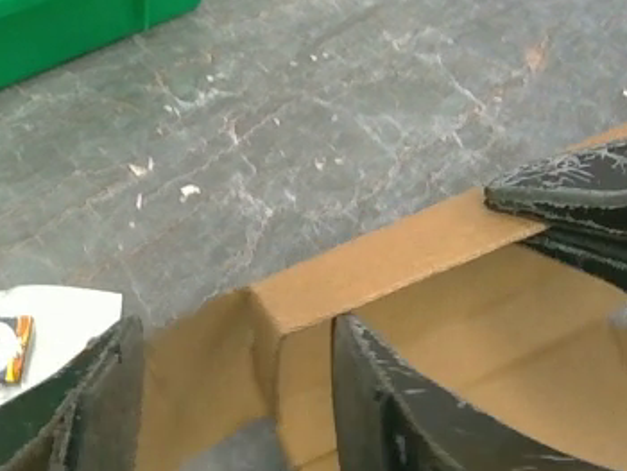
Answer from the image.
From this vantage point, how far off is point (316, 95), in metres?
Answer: 0.364 metres.
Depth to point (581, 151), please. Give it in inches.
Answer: 6.3 inches.
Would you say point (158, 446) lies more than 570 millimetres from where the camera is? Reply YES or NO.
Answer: NO.
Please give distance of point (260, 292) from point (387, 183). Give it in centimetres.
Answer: 19.4 centimetres.
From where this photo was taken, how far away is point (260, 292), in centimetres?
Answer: 15.4 centimetres.
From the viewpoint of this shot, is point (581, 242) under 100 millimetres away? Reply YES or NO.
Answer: NO.
